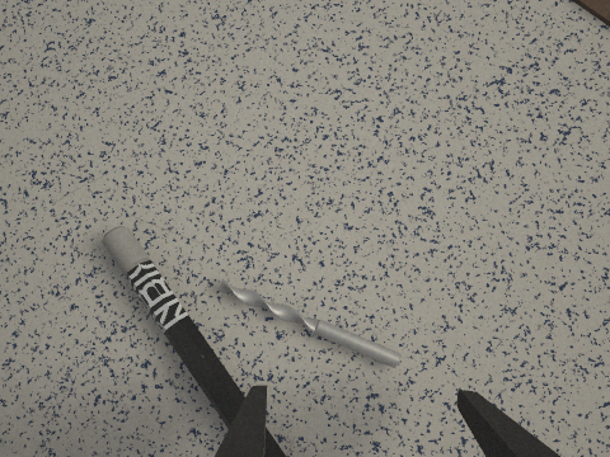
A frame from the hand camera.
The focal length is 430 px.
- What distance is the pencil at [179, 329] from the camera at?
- Depth: 4.8in.
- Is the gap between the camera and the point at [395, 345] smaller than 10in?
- Yes
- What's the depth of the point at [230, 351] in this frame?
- That's 5.1in.
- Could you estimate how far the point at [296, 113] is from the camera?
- The camera is 5.5in from the point at [296, 113].
